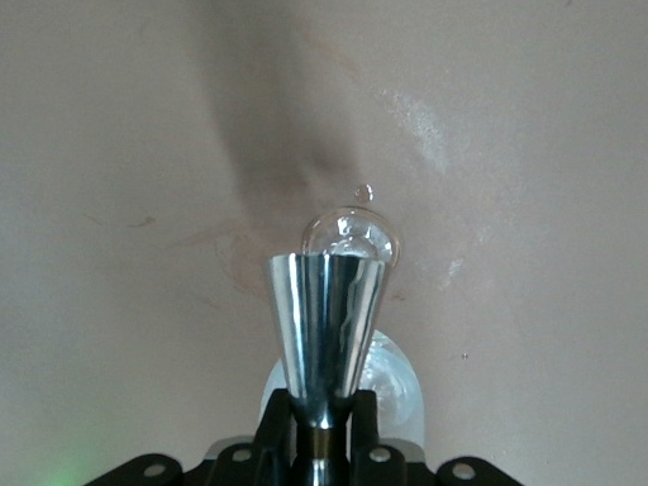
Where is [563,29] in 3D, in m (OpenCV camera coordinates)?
(0.132, -0.117, 0.263)

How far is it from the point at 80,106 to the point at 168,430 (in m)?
0.314

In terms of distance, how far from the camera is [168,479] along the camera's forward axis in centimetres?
10.9

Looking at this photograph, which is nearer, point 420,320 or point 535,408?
point 420,320

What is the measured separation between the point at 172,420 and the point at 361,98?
0.352 m

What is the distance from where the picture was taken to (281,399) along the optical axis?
151 mm

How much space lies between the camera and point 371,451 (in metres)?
0.119

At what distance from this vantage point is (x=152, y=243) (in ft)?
1.188

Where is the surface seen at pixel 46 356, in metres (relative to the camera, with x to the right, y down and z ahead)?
(-0.239, 0.098, 0.434)

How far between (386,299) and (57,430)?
1.182 ft

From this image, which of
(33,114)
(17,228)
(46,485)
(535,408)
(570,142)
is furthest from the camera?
(46,485)

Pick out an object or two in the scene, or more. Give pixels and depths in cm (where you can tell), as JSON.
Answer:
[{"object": "shiny metal cone-shaped measuring cup", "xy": [328, 318], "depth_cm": 13.8}, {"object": "glass", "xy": [351, 232]}]

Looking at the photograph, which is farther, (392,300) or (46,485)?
(46,485)

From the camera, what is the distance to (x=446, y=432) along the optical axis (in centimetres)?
44.8

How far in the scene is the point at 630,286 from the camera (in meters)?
0.346

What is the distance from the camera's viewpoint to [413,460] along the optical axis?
12.3cm

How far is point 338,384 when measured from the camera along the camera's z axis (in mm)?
140

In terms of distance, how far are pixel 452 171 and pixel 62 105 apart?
0.246m
